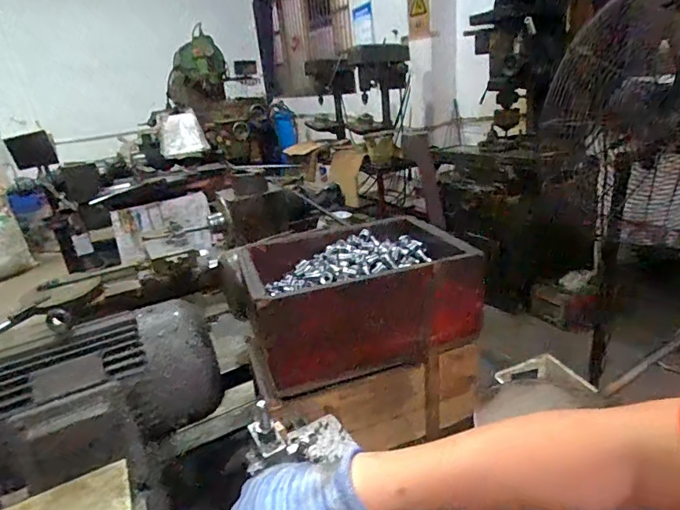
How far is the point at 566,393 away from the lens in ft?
2.062

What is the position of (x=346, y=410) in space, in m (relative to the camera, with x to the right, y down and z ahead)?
(0.010, 0.237, 0.681)

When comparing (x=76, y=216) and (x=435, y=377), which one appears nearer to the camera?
(x=435, y=377)

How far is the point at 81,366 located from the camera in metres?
0.594

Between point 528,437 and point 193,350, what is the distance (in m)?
0.474

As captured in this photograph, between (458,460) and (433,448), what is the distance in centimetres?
2.1

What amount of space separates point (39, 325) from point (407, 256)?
3.568 ft

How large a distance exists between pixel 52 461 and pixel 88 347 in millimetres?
152

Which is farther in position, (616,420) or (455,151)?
(455,151)

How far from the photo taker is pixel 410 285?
68.6cm

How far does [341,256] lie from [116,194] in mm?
2348

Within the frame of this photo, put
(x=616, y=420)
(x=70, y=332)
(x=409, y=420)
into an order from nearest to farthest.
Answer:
1. (x=616, y=420)
2. (x=70, y=332)
3. (x=409, y=420)

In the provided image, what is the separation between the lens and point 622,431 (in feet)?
1.012

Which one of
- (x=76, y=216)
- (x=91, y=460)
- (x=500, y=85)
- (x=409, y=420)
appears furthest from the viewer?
(x=76, y=216)

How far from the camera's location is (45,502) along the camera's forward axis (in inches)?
14.05

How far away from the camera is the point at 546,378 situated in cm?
85.9

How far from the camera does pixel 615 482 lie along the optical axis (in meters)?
0.301

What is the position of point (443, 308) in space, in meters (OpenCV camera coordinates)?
(0.162, 0.084, 0.703)

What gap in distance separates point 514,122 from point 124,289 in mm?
2153

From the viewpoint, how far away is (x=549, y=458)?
32.0cm

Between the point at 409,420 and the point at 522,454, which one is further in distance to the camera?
the point at 409,420

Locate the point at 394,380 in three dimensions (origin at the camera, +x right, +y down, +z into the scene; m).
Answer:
(0.085, 0.195, 0.698)

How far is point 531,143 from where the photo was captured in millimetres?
2535
